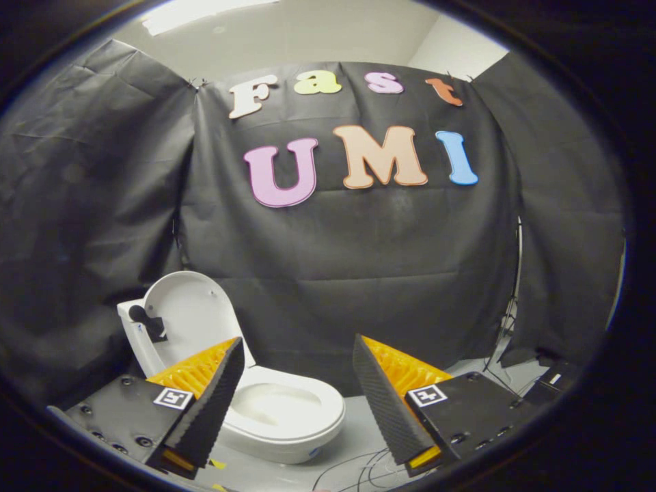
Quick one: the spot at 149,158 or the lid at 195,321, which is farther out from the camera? the spot at 149,158
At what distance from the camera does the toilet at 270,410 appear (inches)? approx. 18.2 in
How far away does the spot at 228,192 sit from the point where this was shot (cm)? approx. 82.1 cm
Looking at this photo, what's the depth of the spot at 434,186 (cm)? approx. 77.7 cm
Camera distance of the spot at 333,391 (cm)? approx. 44.7 cm
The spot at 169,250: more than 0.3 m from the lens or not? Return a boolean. true
